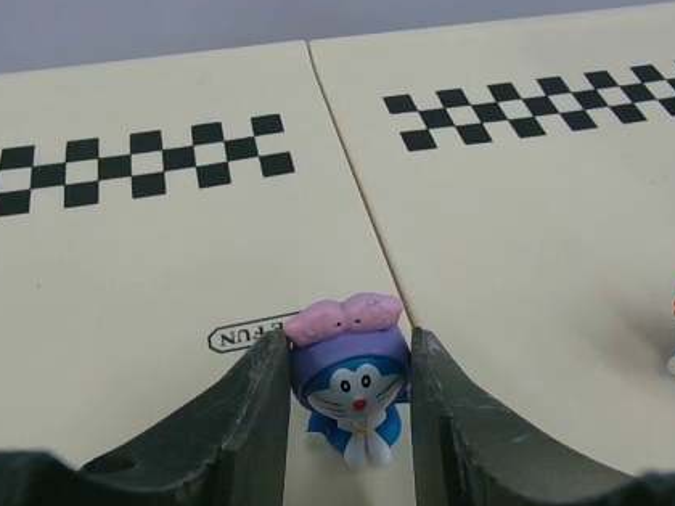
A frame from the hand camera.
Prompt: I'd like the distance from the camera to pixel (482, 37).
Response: Somewhere near 30.6cm.

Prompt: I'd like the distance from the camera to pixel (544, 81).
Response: Somewhere near 28.6cm.

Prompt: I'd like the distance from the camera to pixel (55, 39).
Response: Somewhere near 46.6cm.

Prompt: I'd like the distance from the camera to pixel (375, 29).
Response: Somewhere near 55.3cm.

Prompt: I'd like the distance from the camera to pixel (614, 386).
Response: Somewhere near 18.1cm.

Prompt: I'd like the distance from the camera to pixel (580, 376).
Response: Somewhere near 18.4cm.

